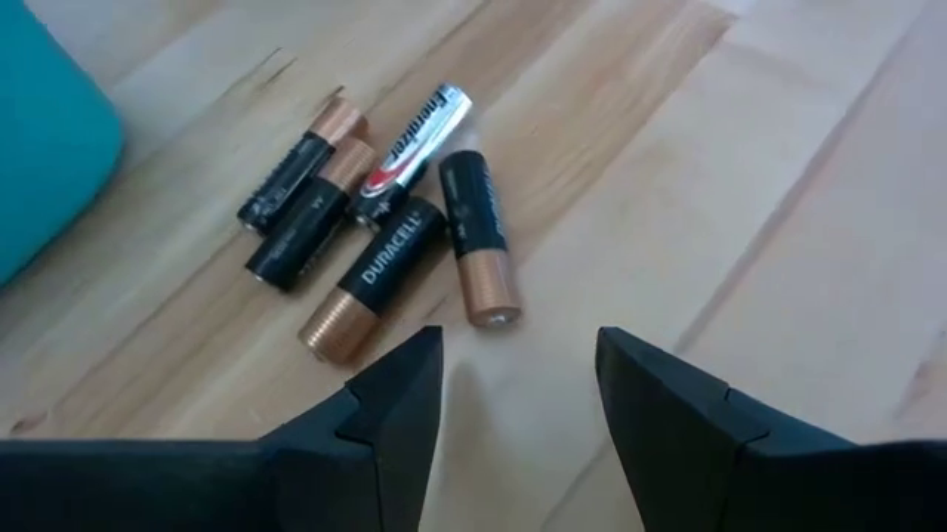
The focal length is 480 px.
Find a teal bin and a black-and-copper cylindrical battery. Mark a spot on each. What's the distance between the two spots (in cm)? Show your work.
Teal bin: at (61, 124), depth ≈ 14.2 cm
Black-and-copper cylindrical battery: at (346, 316), depth ≈ 12.0 cm
Difference across the image ≈ 10.7 cm
Depth difference = 14.2 - 12.0 = 2.2 cm
Total distance = √(difference across the image² + depth difference²) = √(10.7² + 2.2²) = 10.9 cm
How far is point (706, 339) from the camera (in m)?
0.12
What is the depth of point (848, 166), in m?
0.13
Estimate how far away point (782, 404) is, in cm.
10.9
